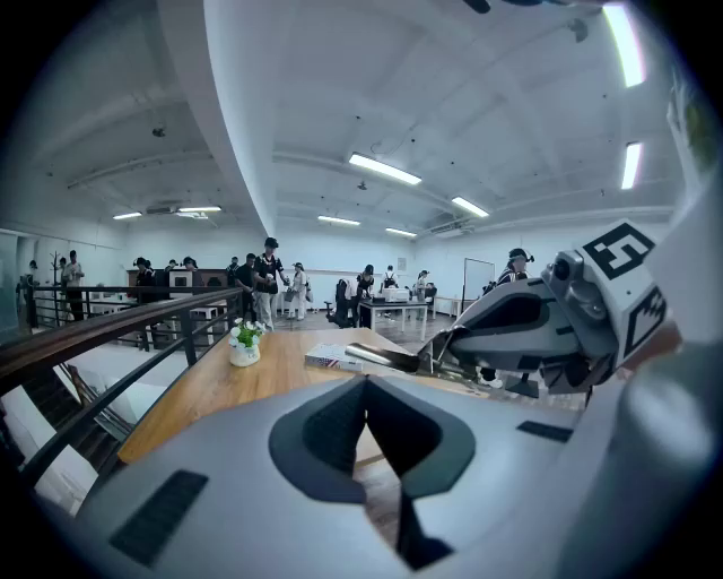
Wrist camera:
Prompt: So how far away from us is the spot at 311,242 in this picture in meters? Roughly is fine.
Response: Around 5.4 m

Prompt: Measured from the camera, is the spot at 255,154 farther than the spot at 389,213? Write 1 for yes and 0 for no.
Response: 0

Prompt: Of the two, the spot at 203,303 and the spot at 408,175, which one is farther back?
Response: The spot at 408,175

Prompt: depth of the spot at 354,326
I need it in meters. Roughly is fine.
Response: Around 2.9 m

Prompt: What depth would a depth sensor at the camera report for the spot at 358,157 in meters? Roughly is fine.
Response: Around 1.9 m

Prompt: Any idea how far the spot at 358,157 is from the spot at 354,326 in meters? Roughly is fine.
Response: Around 2.6 m

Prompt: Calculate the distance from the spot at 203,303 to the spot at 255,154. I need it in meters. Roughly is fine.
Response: Around 1.9 m

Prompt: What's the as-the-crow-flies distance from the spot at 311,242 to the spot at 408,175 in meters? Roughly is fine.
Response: Around 3.9 m

